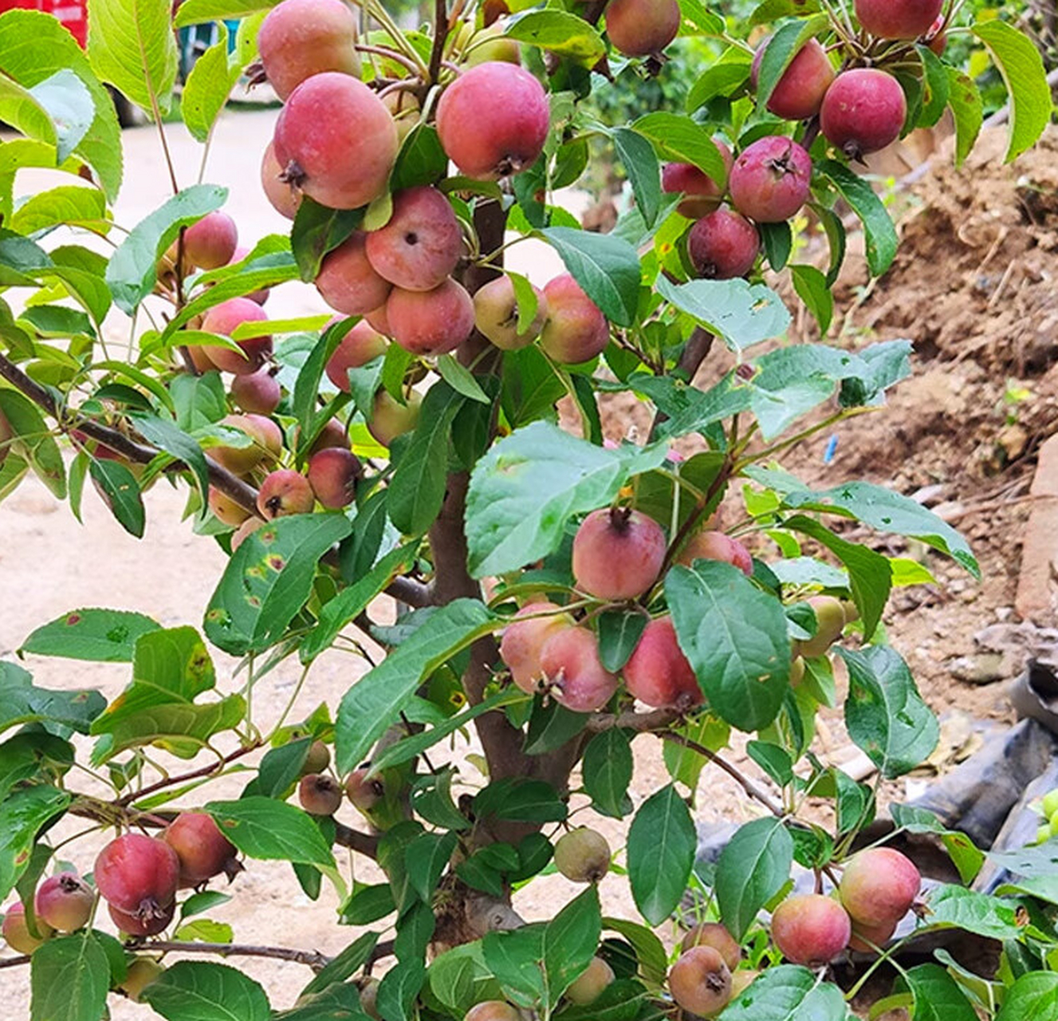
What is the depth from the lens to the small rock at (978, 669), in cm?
189.2
